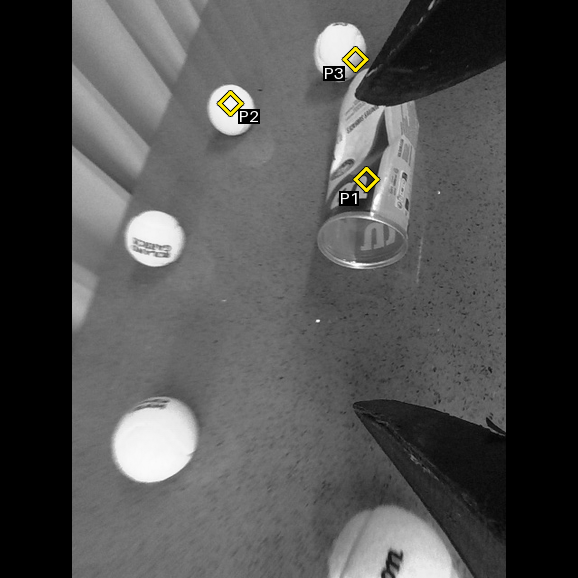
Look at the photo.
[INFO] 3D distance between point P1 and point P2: 29.5 centimetres.
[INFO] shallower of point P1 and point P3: Point P1.
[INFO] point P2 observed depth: 49.4 centimetres.
